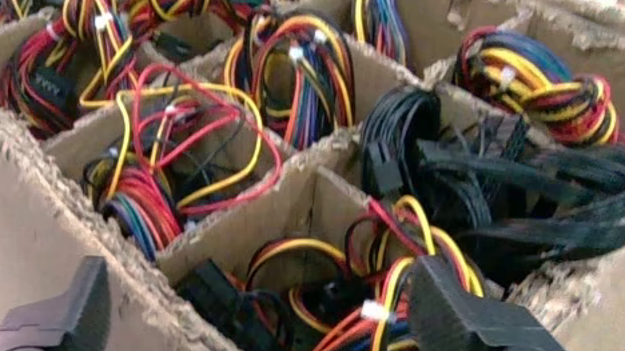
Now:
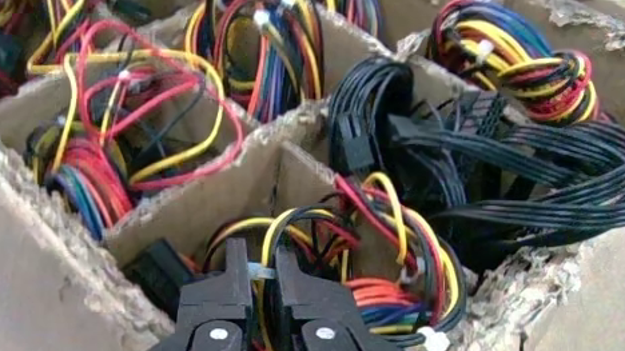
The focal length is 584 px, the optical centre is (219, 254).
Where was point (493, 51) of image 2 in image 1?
[516, 77]
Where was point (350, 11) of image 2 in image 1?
[379, 41]
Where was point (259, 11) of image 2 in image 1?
[294, 47]
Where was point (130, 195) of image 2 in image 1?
[177, 219]
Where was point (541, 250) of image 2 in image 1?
[563, 265]
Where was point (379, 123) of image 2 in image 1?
[408, 148]
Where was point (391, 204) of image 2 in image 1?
[421, 225]
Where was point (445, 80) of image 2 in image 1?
[470, 105]
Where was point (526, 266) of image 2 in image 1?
[549, 280]
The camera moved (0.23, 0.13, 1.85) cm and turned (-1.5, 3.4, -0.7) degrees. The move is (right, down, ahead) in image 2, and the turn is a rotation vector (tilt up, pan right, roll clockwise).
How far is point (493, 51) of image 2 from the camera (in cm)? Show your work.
In image 1: (516, 77)
Lens distortion: small
Corrected for the turn = (516, 77) rotated by (1.5, -3.4, 0.7) degrees = (478, 69)
Disparity in y = 69 − 51 = 18 px
Pixels from centre = 69 − 254 = -185 px
Depth = (focal length × move down − pixels from centre × move ahead) / disparity = (584 × 0.13 − (-185) × 1.85) / 18 = (75.92 − (-342.25)) / 18 = 418.17 / 18 = 23.2 cm
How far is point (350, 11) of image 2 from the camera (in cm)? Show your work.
In image 1: (379, 41)
Lens distortion: small
Corrected for the turn = (379, 41) rotated by (1.5, -3.4, 0.7) degrees = (346, 29)
Disparity in y = 29 − 11 = 18 px
Pixels from centre = 29 − 254 = -225 px
Depth = (focal length × move down − pixels from centre × move ahead) / disparity = (584 × 0.13 − (-225) × 1.85) / 18 = (75.92 − (-416.25)) / 18 = 492.17 / 18 = 27.3 cm
